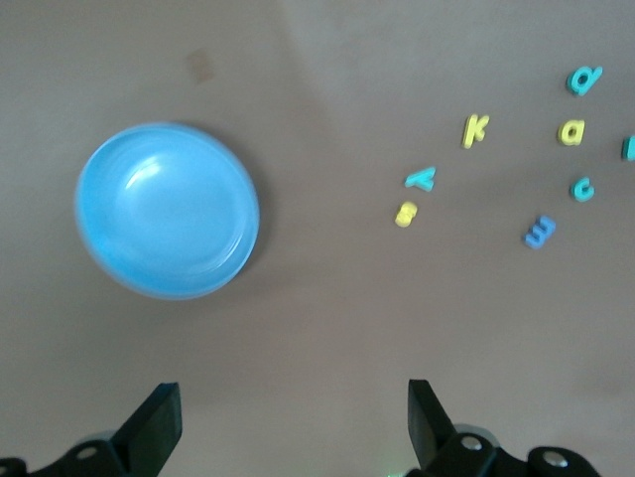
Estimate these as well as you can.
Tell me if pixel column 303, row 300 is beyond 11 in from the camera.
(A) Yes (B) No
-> (A)
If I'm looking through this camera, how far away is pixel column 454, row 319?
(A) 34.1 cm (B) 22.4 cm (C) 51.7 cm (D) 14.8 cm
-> (C)
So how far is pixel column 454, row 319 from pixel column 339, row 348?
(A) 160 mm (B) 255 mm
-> (A)
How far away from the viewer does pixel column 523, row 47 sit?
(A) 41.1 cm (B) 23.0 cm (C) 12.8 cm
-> (A)
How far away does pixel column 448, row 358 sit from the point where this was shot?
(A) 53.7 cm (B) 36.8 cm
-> (A)
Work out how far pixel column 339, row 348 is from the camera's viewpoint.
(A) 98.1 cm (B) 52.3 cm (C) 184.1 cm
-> (B)
